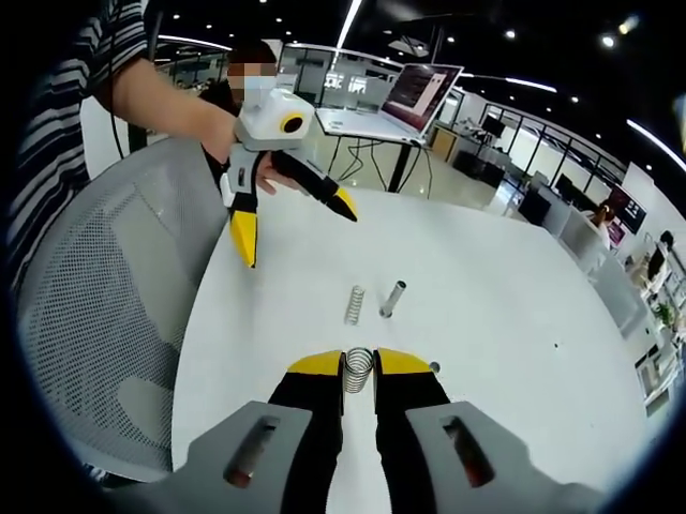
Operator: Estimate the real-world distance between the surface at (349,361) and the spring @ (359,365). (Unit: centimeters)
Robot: 0.6 cm
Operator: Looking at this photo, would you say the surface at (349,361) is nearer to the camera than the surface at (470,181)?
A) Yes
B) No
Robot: A
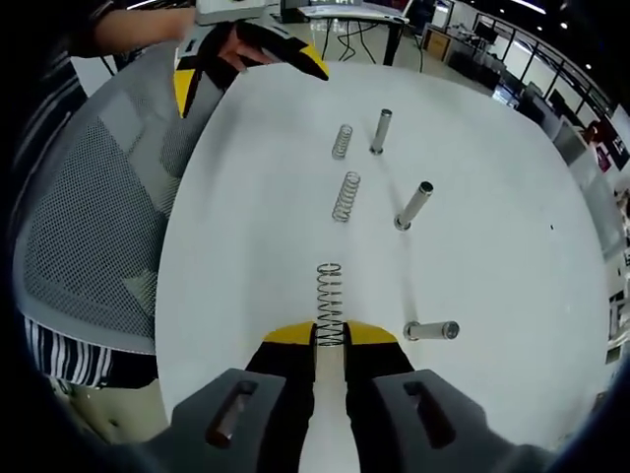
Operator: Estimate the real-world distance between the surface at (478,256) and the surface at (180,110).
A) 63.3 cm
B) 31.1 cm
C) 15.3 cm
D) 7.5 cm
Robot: B
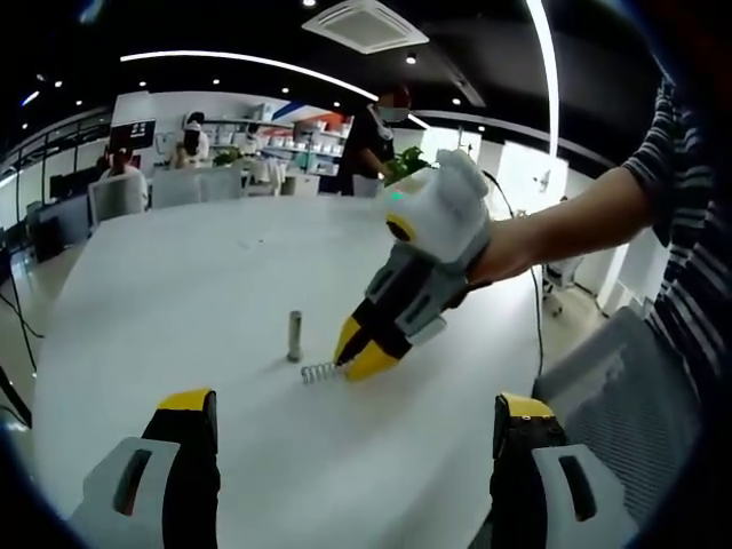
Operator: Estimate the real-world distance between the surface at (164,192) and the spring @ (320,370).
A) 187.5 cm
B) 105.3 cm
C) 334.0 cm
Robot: B
